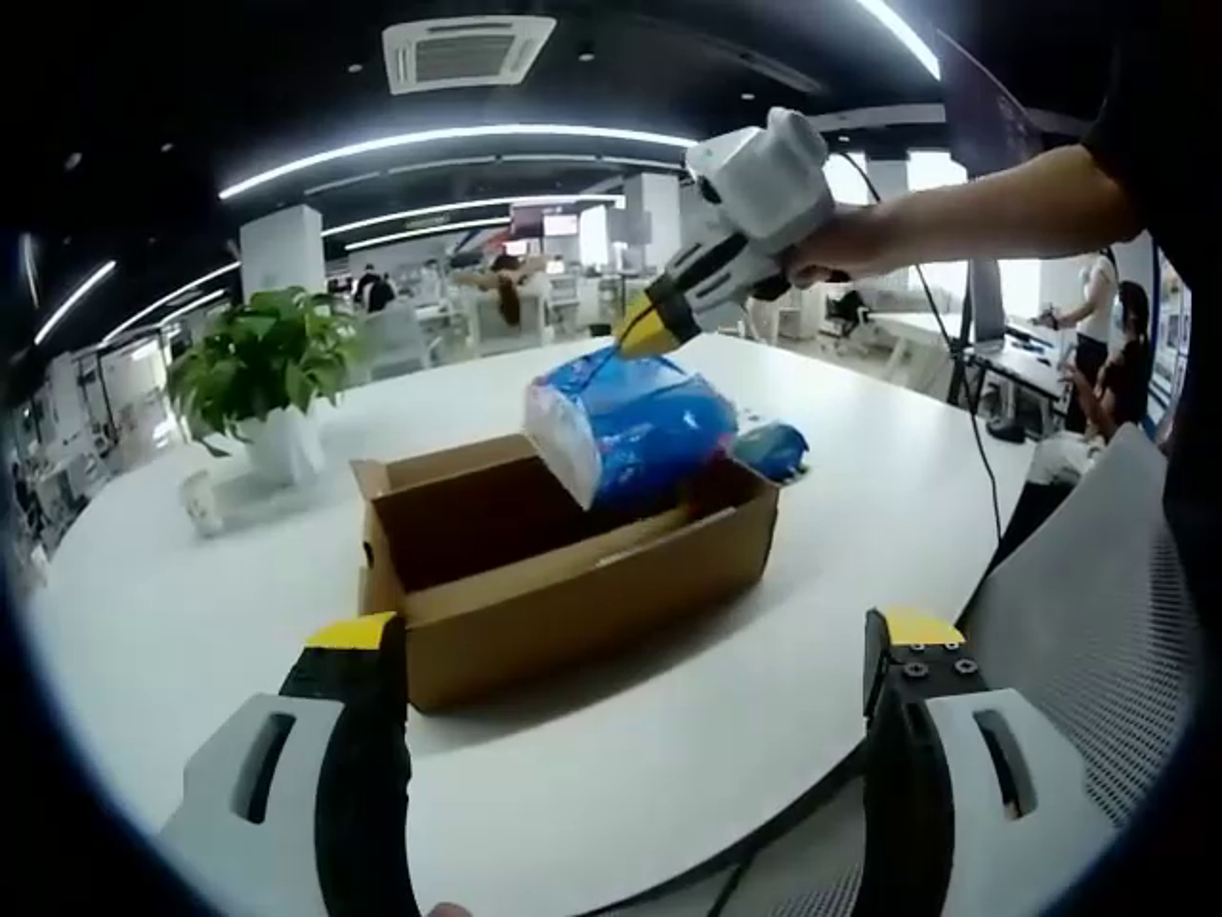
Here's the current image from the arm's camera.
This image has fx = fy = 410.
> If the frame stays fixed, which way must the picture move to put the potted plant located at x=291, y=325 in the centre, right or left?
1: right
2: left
1
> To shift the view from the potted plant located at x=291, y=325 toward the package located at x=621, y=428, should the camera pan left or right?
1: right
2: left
1
